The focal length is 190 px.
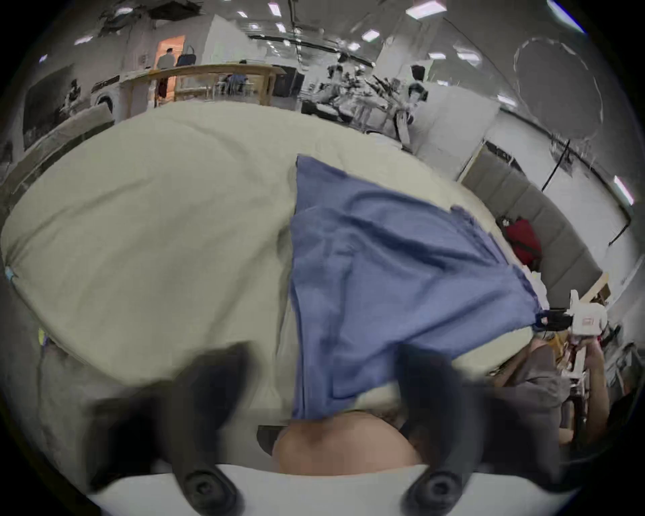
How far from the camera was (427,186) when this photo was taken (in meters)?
0.539

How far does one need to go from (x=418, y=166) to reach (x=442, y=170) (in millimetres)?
2385

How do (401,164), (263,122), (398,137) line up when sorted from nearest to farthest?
(263,122) → (401,164) → (398,137)

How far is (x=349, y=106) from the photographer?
3.707 m

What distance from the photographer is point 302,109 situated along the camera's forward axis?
2827 mm

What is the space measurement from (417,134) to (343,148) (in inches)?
136.57

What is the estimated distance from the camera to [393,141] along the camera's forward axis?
2125mm

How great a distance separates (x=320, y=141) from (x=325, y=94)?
3.498m

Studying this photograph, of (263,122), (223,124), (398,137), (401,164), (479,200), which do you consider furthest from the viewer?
(398,137)

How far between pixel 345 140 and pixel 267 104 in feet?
6.287

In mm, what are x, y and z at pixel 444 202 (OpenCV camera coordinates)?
(370, -170, 488)

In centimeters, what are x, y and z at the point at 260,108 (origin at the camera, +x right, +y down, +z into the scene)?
(-29.3, -71.1, 69.2)

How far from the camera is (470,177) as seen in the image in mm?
1002

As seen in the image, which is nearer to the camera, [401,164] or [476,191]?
[401,164]

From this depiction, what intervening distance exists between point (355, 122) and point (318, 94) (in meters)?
1.460

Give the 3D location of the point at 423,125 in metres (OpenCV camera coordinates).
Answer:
(1.821, -2.396, 2.582)

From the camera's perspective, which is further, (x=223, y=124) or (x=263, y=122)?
(x=263, y=122)

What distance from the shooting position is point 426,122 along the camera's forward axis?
98.63 inches

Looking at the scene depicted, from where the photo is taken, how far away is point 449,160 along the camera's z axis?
226.1 cm

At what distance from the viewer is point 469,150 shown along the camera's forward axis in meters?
1.898

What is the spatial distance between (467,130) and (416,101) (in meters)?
0.978

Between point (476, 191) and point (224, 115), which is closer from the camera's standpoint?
point (224, 115)

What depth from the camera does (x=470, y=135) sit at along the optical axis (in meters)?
1.816
